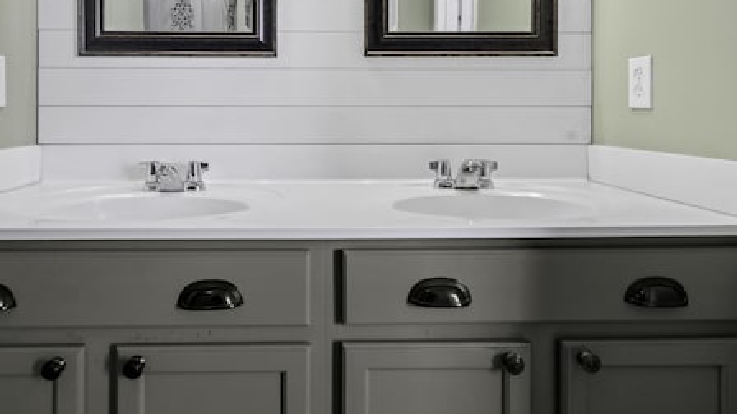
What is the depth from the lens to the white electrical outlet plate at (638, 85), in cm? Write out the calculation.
Opposite edges: (640, 55), (639, 110)
Actual size parallel to the image plane ≈ 12.0 cm
Apparent size = sqrt((640 - 639)^2 + (110 - 55)^2) = 55 px
Focal length ≈ 630 px
Depth = focal length * actual size / apparent size = 630 * 12.0 / 55 = 137.5 cm
